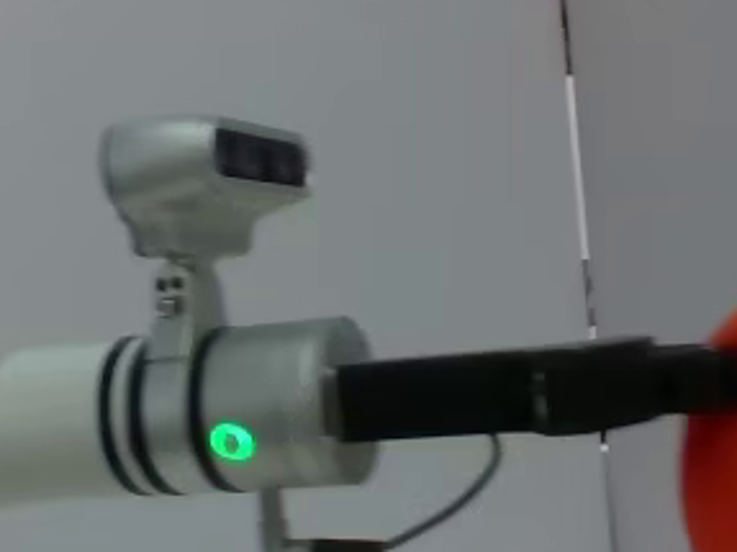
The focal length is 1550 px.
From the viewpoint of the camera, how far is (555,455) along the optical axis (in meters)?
1.003

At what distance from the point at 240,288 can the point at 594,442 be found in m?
0.261

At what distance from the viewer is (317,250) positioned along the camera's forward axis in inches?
36.82

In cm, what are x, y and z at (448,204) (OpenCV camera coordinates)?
(4.9, -4.4, 97.0)

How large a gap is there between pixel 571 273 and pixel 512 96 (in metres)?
0.118

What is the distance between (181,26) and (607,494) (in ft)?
1.324

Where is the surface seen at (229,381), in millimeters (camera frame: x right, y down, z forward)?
(-48, 37, 538)

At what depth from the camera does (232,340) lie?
1.806 feet

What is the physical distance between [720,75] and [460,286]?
197mm

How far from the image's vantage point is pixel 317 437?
52.6cm

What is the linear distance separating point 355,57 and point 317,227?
0.105 meters

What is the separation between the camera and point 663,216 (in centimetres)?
94.5

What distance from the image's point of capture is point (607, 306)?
3.289ft

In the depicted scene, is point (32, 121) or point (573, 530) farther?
point (573, 530)

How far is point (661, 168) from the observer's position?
3.092ft

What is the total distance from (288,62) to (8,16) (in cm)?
16.8

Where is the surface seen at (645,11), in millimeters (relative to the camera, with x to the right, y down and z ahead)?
(160, -154, 940)

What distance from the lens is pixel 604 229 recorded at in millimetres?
994

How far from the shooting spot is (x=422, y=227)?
963mm
